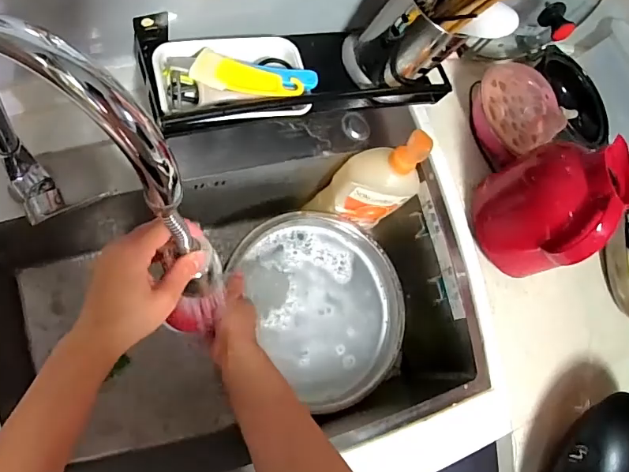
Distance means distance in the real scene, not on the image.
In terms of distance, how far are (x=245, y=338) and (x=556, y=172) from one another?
485 millimetres

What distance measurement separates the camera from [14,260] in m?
0.604

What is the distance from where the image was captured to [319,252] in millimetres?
760

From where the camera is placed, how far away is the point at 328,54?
652mm

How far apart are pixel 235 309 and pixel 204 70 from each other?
10.64 inches

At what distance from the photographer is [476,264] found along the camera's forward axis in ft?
2.327

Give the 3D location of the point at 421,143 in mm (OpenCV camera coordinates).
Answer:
(144, -117, 616)

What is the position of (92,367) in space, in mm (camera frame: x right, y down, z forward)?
(-160, 98, 321)

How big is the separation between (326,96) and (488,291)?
0.366m

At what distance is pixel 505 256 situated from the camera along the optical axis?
682mm

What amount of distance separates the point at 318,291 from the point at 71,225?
14.90 inches

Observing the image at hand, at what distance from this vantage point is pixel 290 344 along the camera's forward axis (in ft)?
2.331

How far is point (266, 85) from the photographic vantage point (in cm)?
53.7

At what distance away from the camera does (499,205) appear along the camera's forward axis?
68.7cm

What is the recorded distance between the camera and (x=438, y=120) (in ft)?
2.492

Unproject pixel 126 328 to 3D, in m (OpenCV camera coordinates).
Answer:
(-0.139, 0.069, 0.339)
